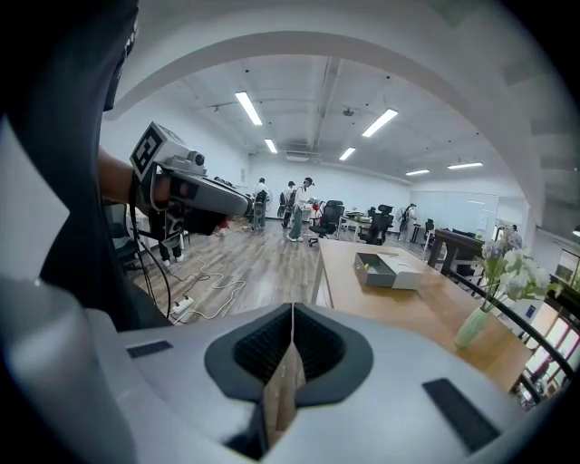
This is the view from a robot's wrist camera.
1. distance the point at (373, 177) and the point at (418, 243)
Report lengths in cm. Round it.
351 cm
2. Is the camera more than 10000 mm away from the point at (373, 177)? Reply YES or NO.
NO
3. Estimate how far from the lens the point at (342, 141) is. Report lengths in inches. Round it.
163 in
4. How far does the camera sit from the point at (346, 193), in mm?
5592 mm
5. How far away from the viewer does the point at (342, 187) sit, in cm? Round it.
555 cm
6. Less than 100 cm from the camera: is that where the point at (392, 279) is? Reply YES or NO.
YES
